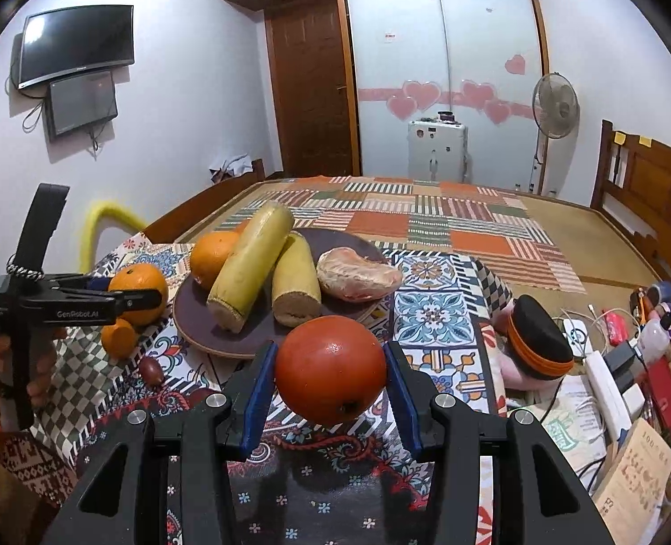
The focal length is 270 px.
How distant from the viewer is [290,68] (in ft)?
7.13

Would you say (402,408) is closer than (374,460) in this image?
Yes

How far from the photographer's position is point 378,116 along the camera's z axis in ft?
5.91

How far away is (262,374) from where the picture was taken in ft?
0.29

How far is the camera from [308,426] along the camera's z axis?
0.14m

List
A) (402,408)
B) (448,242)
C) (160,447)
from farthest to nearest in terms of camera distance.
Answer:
1. (448,242)
2. (402,408)
3. (160,447)

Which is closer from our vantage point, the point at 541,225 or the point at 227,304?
the point at 227,304

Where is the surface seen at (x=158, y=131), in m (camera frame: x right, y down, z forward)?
(-1.063, -0.870, 1.250)

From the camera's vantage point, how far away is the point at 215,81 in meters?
1.62

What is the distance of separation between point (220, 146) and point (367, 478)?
2291 millimetres

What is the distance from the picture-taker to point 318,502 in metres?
0.10

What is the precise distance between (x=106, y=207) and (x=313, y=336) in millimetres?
1470

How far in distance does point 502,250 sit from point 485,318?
57.1cm

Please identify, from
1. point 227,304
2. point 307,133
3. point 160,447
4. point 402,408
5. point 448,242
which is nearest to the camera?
point 160,447

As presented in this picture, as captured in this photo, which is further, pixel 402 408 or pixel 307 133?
pixel 307 133

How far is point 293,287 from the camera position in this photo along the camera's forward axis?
0.19 metres

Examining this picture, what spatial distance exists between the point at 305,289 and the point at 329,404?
10.4 centimetres

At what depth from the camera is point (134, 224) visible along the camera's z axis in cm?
118.6

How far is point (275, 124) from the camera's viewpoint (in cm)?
254.6

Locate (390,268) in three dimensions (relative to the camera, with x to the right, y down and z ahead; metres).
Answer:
(0.042, -0.003, 0.206)

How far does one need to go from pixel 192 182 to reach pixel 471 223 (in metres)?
1.72

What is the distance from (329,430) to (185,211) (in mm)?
990

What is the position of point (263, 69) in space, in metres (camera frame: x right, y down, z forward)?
(-0.726, -2.119, 2.200)
